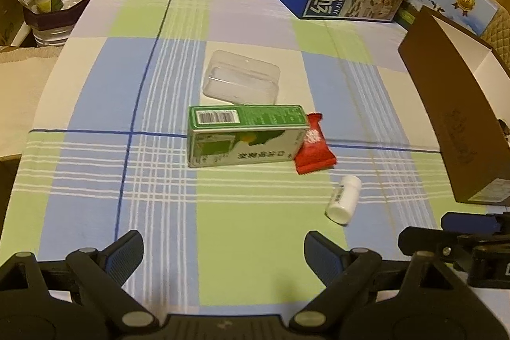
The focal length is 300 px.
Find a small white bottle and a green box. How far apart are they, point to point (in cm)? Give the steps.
Small white bottle: at (344, 198), depth ≈ 26.9 cm
Green box: at (223, 134), depth ≈ 26.3 cm
Difference across the image ≈ 13.2 cm
Depth difference = 26.9 - 26.3 = 0.6 cm
Distance = √(difference across the image² + depth difference²) = √(13.2² + 0.6²) = 13.2 cm
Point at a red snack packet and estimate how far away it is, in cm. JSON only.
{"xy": [313, 156], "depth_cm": 30.9}
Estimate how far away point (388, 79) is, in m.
0.432
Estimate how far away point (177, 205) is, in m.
0.271
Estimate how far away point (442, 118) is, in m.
0.366
